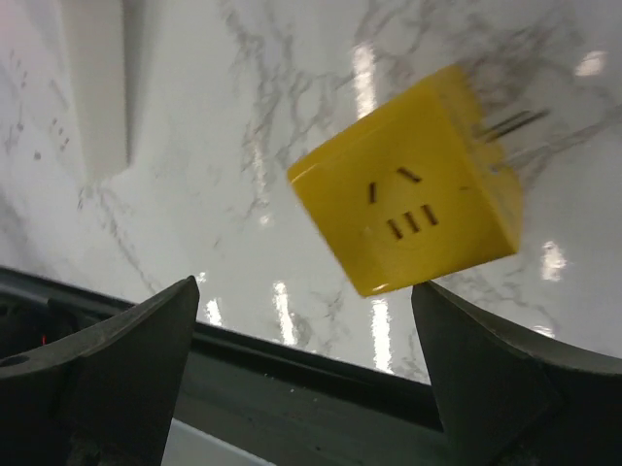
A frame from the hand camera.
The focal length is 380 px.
1. Is the white power strip left or right of the gripper, and by how much, in millimeters?
Left by 115 mm
2. Is the yellow cube-shaped plastic plug left or right of the gripper, and by how much, in millimeters?
Right by 34 mm
3. Measured only along the gripper's pointing direction, how far away from the fingertips is the white power strip, in millimeters?
Approximately 104 mm
